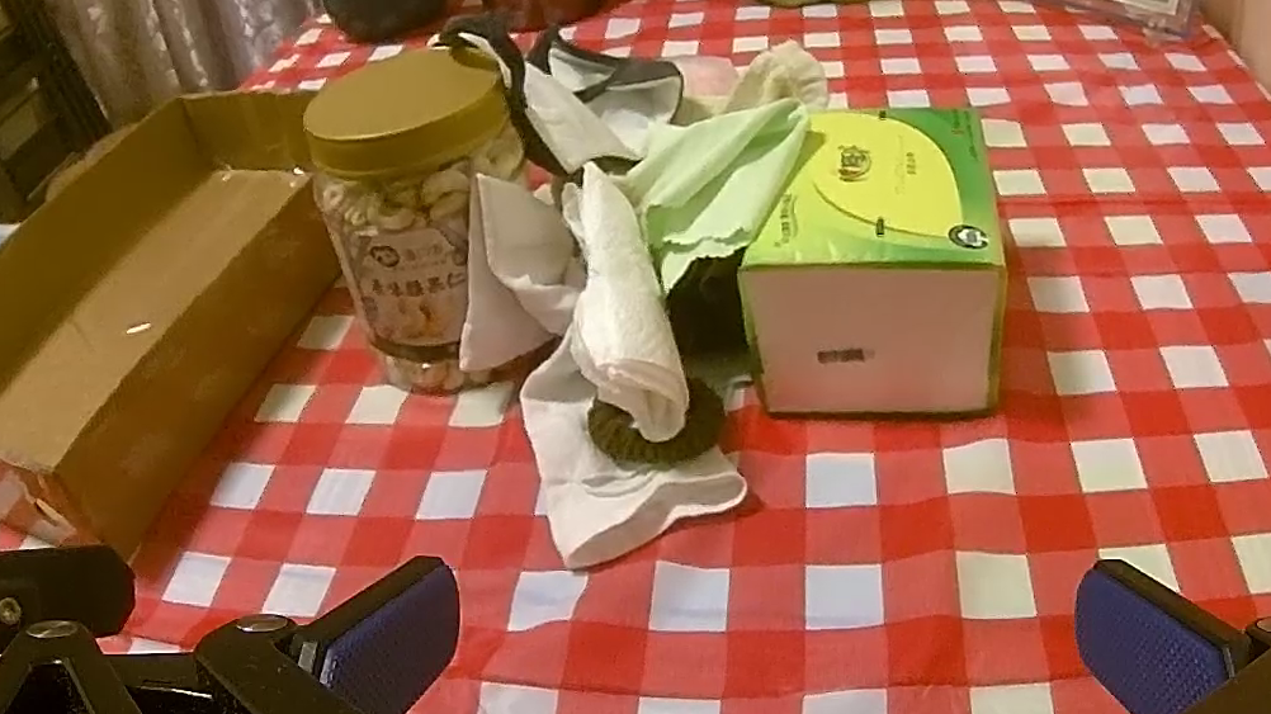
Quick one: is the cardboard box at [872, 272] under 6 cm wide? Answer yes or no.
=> No.
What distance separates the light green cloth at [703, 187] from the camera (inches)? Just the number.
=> 15.5
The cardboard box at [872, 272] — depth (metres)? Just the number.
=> 0.343
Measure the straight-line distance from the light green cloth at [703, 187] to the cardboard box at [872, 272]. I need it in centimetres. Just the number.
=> 9.0
